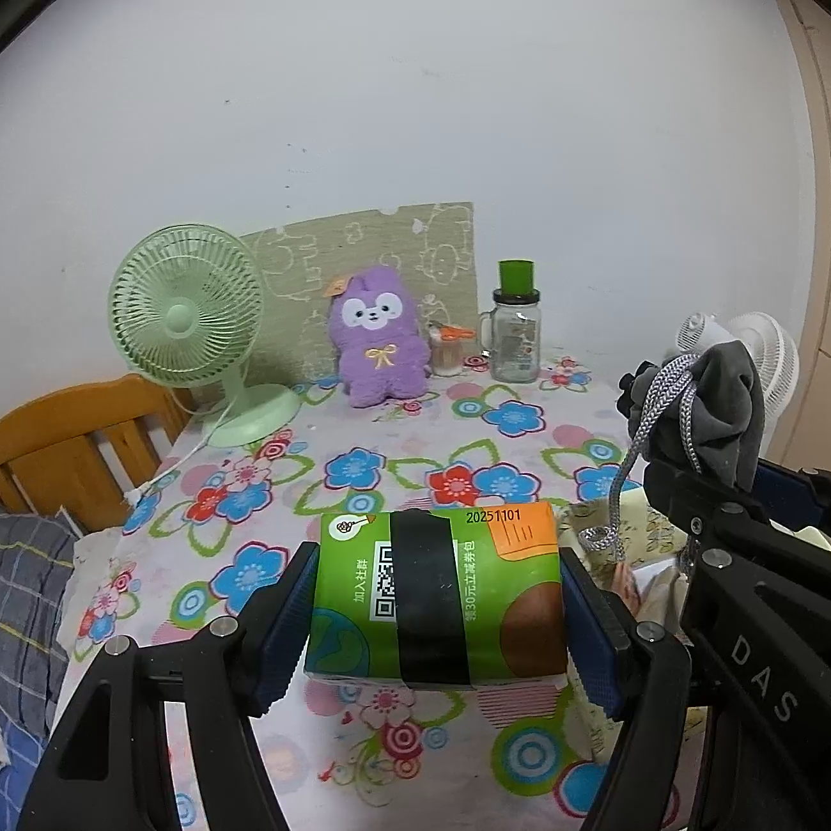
What's the actual width across the purple plush toy seen at (374,330)?
(1) 7.0 centimetres
(2) 3.9 centimetres
(3) 12.5 centimetres
3

depth from camera for the green fan seen at (186,293)
(1) 37.1 centimetres
(2) 23.3 centimetres
1

